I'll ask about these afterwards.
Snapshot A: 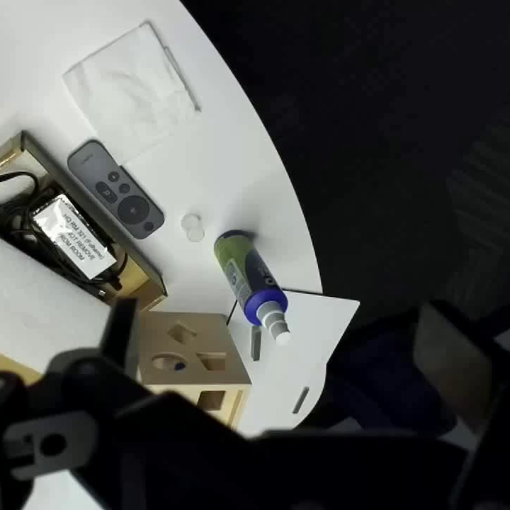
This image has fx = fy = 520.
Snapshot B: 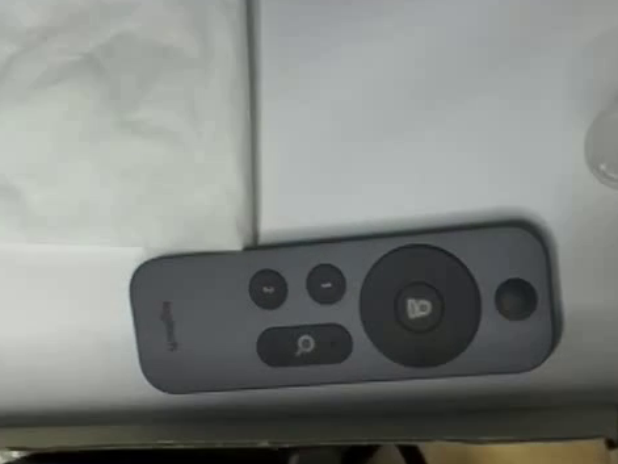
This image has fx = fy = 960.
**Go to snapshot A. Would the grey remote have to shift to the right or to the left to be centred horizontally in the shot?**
right

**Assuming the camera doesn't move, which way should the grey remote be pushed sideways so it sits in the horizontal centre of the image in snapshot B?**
left

